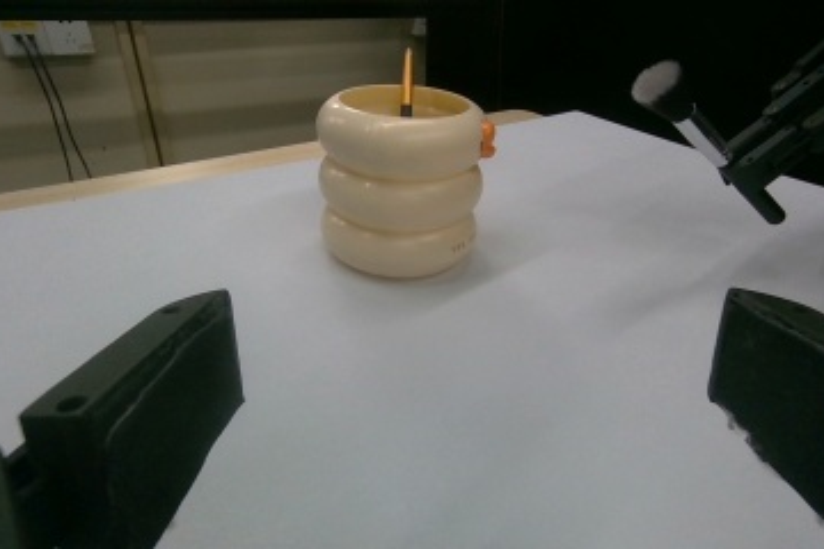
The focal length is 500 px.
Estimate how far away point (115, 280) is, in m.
0.29
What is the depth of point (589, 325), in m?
0.28
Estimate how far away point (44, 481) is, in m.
0.05
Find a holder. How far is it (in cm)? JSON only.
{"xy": [401, 181], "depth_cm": 27.3}
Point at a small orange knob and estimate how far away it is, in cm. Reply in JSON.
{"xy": [488, 138], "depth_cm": 28.3}
